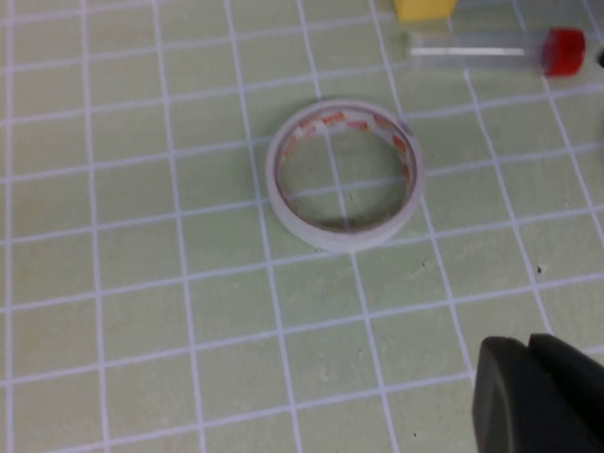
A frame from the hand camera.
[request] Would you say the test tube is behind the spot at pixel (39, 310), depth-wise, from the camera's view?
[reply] yes
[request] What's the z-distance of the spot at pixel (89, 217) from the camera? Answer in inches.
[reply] Close to 14.5 in.
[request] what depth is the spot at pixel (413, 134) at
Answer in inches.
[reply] 15.7 in, roughly.
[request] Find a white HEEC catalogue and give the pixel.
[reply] I can't spot any white HEEC catalogue.
